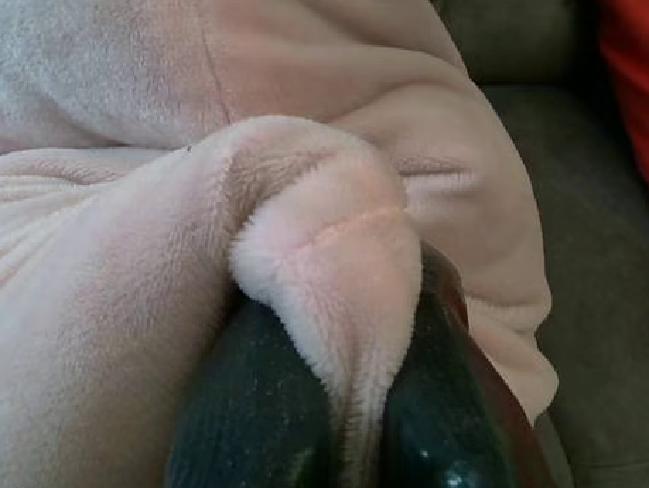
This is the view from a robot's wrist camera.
I want the one farther from the camera, pixel column 324, row 9 or pixel column 222, row 198. pixel column 324, row 9
distance from camera to pixel column 347, row 153? roughly 0.071m
Need the farther of pixel column 499, row 338 and pixel column 183, row 464 from the camera. pixel column 499, row 338
How far is pixel column 347, row 153 to pixel column 499, row 338? roughly 0.079m
Would you say pixel column 300, row 30 or pixel column 13, row 280 is farther from the camera? pixel column 300, row 30
Please estimate how far pixel column 183, row 464 lies from pixel column 13, row 280. roughly 0.049m
Can you measure pixel column 324, row 9 to pixel column 222, row 198? roughly 0.072m
